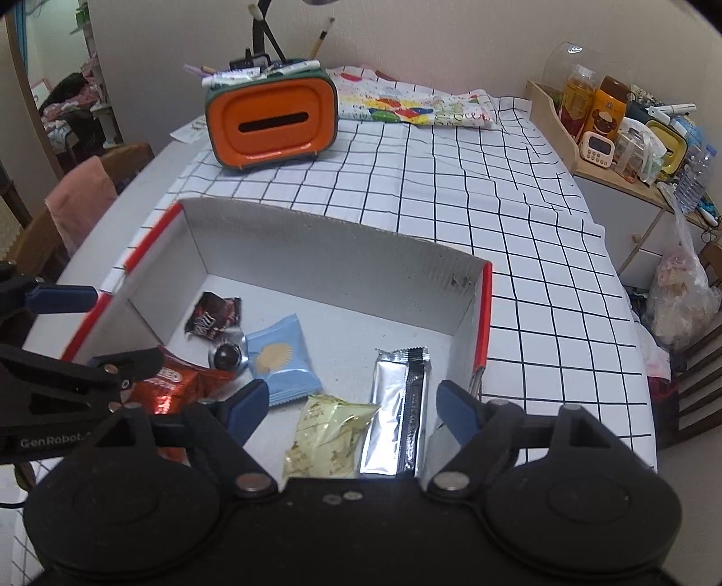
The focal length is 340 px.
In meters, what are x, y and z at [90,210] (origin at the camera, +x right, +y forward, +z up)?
(-0.529, 0.497, 0.193)

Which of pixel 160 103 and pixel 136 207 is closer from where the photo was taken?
pixel 136 207

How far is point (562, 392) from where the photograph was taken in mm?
280

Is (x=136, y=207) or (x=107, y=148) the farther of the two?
(x=107, y=148)

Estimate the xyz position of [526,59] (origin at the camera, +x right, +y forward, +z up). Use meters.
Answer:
(0.420, 0.574, 0.606)

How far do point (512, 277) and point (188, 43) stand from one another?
0.961m

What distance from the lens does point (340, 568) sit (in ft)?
0.124

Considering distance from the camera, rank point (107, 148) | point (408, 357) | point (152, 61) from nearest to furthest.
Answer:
point (408, 357)
point (152, 61)
point (107, 148)

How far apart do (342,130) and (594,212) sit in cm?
53.6

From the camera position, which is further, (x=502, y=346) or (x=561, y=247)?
(x=561, y=247)

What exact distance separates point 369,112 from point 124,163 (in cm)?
52.2

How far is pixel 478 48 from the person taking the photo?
0.590 m

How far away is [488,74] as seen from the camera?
63.7 centimetres

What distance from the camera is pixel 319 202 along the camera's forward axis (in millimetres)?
429

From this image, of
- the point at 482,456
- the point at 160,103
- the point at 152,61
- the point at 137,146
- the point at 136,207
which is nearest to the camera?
the point at 482,456

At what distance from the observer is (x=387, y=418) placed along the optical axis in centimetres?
24.5

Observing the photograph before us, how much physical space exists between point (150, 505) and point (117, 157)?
0.748m

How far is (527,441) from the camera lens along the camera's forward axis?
80mm

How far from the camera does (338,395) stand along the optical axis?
28.1cm

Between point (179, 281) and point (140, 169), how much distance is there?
19.33 inches

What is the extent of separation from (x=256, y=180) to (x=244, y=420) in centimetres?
43.0

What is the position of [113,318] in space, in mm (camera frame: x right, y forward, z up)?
(-193, 219, -9)

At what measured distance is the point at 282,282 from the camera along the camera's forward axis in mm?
326
